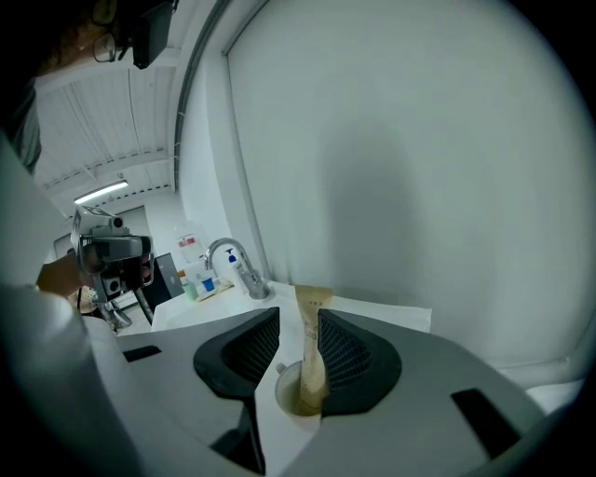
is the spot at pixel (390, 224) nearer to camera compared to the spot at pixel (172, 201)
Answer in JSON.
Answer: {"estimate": true}
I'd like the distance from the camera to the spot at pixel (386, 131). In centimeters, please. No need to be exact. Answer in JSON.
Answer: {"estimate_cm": 26}
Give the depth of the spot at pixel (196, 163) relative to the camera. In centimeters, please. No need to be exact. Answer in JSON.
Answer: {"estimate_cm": 85}
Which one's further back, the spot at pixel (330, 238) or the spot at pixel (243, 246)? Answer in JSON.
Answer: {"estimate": "spot at pixel (243, 246)"}
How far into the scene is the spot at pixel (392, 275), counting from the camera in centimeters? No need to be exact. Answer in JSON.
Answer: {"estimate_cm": 35}
